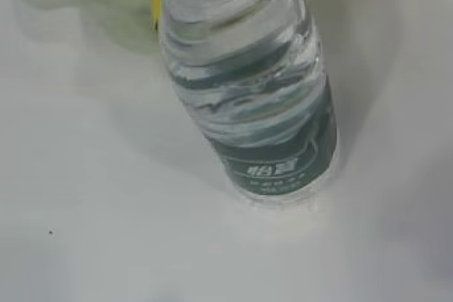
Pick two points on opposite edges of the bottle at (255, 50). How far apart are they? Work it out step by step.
Real span: about 5.7 cm
Edge pixels: (168, 69), (318, 37)
Apparent span = sqrt((318 - 168)^2 + (69 - 37)^2) = 153 px
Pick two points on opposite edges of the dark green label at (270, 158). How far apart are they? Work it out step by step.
Real span: about 5.3 cm
Edge pixels: (232, 177), (335, 127)
Apparent span = sqrt((335 - 232)^2 + (177 - 127)^2) = 114 px
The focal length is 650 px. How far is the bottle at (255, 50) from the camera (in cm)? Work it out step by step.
Distance = focal length * real span / apparent span = 650 * 5.7 / 153 = 24.2 cm
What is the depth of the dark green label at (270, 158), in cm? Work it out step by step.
Distance = focal length * real span / apparent span = 650 * 5.3 / 114 = 30.2 cm
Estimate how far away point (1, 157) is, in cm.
38.1
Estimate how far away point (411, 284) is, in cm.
31.4
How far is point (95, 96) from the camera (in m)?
0.385
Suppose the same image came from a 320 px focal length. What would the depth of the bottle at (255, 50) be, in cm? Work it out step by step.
Distance = focal length * real span / apparent span = 320 * 5.7 / 153 = 11.9 cm
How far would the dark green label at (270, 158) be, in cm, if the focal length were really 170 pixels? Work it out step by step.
Distance = focal length * real span / apparent span = 170 * 5.3 / 114 = 7.9 cm
